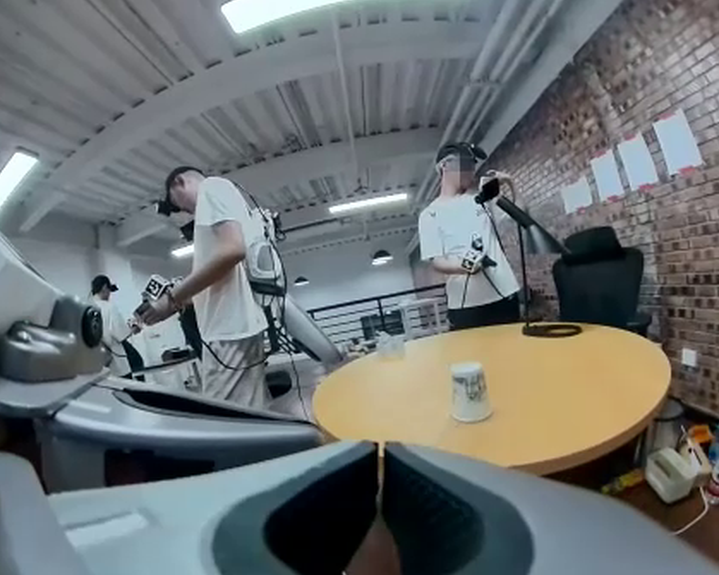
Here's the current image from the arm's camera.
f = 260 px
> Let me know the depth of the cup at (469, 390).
38.2 centimeters
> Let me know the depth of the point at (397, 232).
507.2 centimeters
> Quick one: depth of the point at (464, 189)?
135.7 centimeters
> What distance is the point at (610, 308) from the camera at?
97.6 centimeters
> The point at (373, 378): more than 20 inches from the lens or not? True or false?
True
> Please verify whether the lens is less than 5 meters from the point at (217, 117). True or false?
True
